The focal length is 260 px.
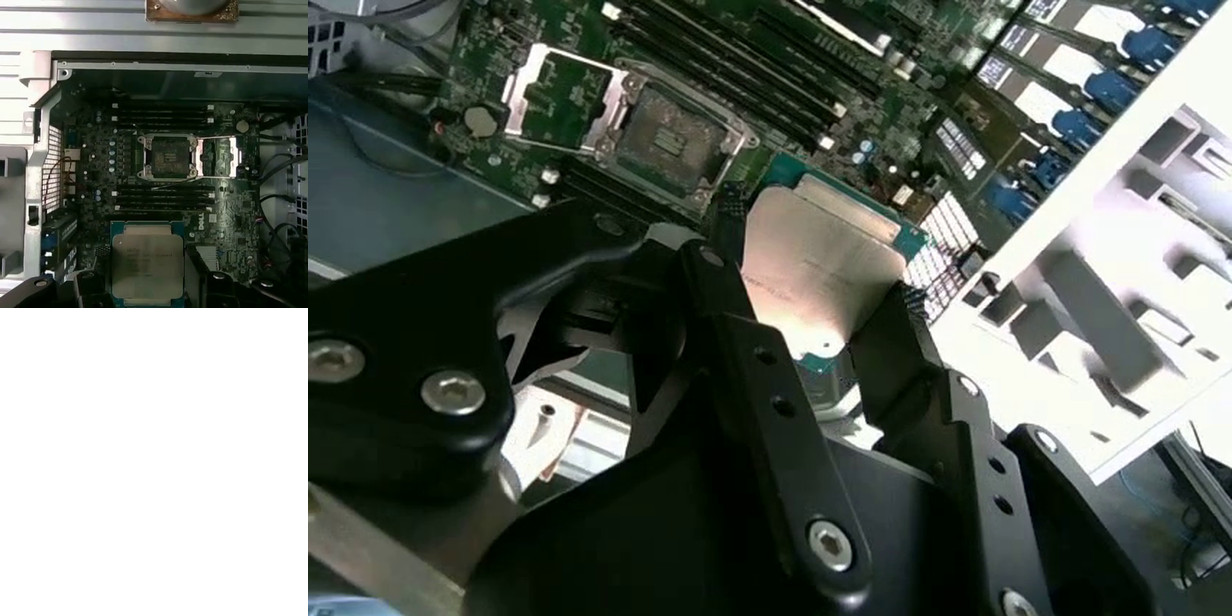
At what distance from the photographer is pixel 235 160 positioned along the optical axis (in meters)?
0.369

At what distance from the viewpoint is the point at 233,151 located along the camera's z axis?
1.221 feet

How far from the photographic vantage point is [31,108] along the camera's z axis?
0.410 m

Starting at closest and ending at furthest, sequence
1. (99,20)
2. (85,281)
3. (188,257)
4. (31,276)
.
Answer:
(85,281) < (188,257) < (31,276) < (99,20)

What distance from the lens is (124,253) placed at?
15.0 centimetres

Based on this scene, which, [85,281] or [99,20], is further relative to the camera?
[99,20]

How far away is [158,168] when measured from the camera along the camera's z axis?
1.319 ft

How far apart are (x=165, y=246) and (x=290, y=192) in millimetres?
357

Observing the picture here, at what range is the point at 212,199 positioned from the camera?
39.8 centimetres

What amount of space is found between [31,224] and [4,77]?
0.296 m

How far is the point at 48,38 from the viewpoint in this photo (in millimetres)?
423

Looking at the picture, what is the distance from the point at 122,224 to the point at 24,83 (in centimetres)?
19.8

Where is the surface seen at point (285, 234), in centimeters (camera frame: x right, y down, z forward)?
(21.4, 13.2, 43.2)

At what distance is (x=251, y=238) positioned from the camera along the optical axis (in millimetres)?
400

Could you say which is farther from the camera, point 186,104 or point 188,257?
point 186,104

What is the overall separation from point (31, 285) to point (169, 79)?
273 mm

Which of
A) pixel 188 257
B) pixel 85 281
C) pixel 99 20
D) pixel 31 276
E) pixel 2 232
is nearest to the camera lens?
pixel 85 281

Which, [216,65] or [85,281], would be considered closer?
[85,281]

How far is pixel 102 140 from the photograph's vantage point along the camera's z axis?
0.399 meters

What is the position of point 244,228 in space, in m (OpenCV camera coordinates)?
(0.142, 0.117, 0.411)

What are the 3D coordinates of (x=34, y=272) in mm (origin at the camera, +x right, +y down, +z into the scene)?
(-117, 116, 238)

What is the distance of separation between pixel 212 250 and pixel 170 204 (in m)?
0.096

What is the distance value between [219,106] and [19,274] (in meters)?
0.425
